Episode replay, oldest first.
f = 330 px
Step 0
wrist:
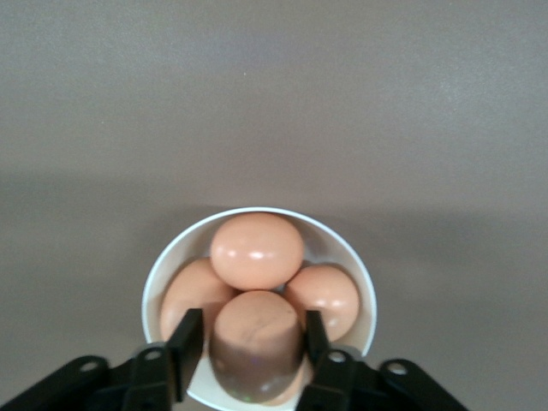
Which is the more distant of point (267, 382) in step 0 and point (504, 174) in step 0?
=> point (504, 174) in step 0
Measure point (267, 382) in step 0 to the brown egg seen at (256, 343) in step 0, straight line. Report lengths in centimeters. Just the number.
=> 1.6
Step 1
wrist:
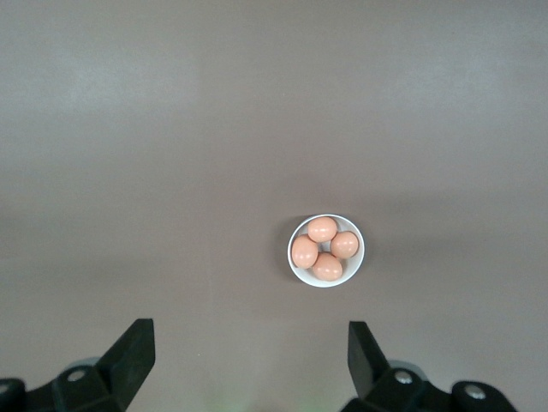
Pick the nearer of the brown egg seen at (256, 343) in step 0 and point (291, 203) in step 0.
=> brown egg seen at (256, 343) in step 0
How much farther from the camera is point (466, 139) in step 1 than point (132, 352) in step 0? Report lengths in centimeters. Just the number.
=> 30.3
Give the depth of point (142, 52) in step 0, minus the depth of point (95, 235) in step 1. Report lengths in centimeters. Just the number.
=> -35.3
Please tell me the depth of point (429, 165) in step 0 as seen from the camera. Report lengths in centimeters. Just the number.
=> 19.5
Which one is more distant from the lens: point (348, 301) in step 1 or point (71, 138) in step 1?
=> point (348, 301) in step 1
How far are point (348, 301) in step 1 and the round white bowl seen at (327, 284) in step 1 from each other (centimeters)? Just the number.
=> 8.1
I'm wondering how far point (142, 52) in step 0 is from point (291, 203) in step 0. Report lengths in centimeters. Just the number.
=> 11.8
